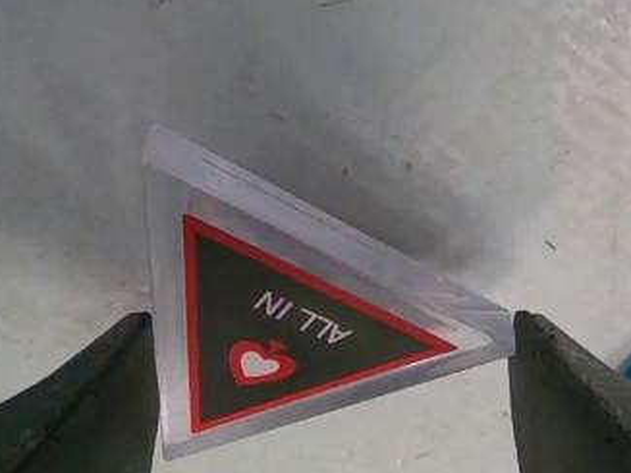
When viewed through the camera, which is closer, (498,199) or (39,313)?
(498,199)

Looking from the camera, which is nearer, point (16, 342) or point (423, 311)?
point (423, 311)

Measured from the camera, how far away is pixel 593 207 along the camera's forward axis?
146 millimetres

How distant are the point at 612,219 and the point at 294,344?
61mm

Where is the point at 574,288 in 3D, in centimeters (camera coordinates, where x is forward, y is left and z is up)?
(15.8, -5.0, -1.0)

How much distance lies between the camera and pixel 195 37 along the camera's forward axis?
0.424 ft

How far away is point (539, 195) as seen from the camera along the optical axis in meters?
0.14

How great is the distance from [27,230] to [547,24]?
0.322ft

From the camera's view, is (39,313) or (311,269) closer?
(311,269)

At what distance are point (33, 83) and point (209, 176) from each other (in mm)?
33

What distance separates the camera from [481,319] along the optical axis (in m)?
0.14

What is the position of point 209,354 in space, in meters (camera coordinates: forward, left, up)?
(0.144, 0.018, -0.020)

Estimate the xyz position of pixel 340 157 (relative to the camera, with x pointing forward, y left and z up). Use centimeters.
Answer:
(14.2, -0.4, 1.4)

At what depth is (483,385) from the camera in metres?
0.18

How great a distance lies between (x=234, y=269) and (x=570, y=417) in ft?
0.18

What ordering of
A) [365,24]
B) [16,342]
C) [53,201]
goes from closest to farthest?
[365,24]
[53,201]
[16,342]

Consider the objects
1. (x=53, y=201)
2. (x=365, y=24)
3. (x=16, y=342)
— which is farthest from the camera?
(x=16, y=342)

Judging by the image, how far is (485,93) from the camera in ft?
0.44

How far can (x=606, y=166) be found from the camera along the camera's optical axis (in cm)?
14.1

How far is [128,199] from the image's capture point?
5.88 inches

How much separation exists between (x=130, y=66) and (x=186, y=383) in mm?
56

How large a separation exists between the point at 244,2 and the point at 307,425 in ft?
0.33

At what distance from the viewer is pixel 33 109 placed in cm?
13.8
